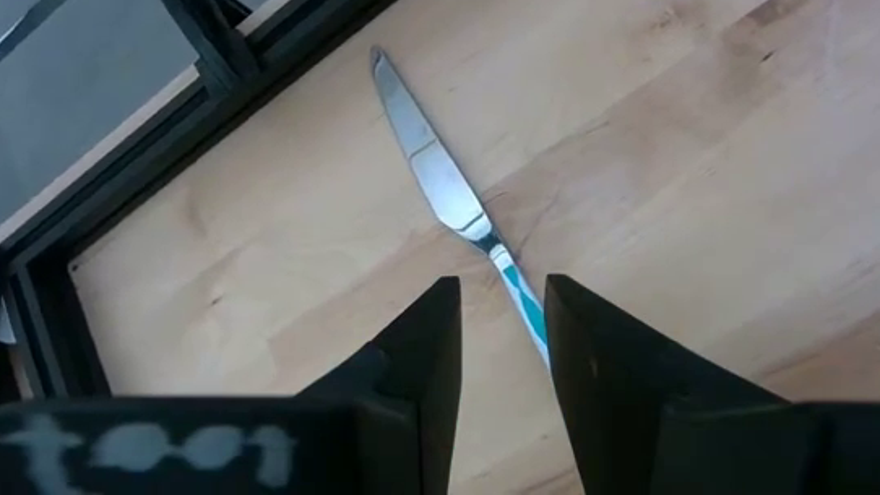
Left or right of the claw is the knife at [429, 163]?
A) left
B) right
A) left
Along the approach axis only, how far from the fingertips to the knife at [429, 163]?
A) 6.6 centimetres
B) 11.2 centimetres
B) 11.2 centimetres
